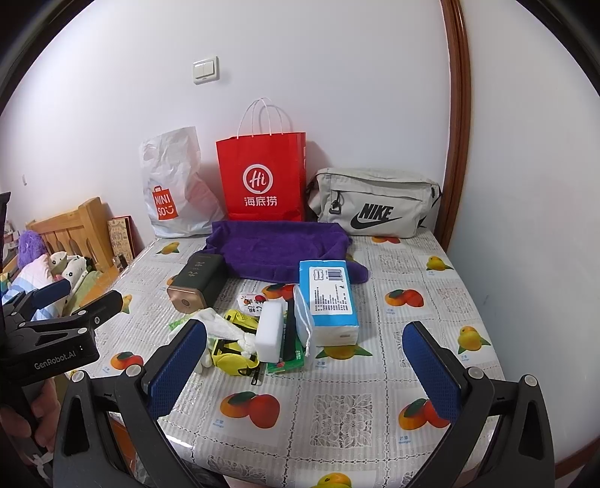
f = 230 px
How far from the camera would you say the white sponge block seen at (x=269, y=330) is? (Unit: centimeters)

29.8 cm

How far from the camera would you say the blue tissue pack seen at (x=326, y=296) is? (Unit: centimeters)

36.4 cm

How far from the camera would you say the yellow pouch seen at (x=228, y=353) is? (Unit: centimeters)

30.6 cm

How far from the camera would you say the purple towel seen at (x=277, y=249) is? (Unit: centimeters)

58.2 cm

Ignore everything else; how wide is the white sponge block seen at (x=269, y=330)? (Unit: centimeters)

3.7 cm

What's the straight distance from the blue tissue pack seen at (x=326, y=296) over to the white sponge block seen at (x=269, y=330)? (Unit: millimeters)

111 mm

